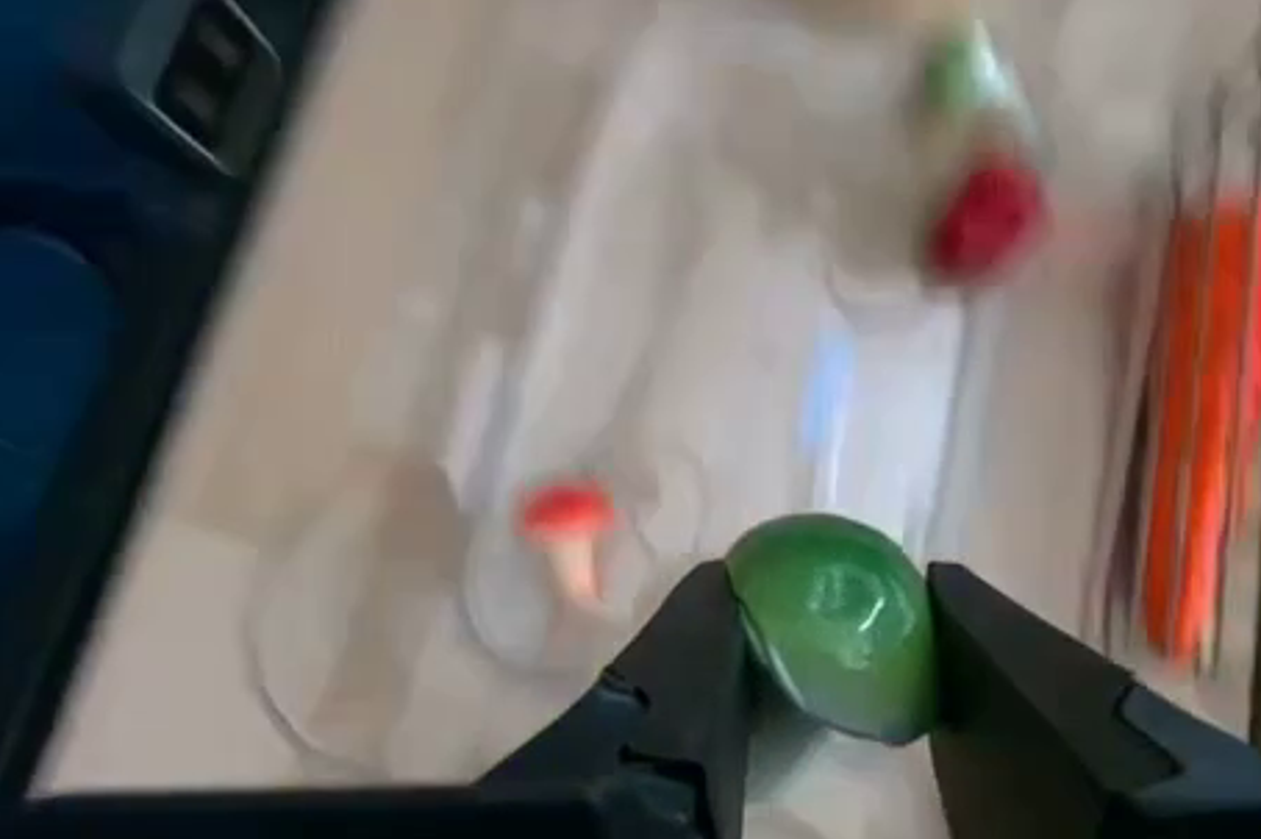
The length of the red fruit at pixel [998, 212] is what?
It comes to about 3.9 cm.

I'd like the distance from the camera to the red fruit at pixel [998, 212].
The depth is 26.7 cm.

narrower than 1 cm, the red fruit at pixel [998, 212]?
No

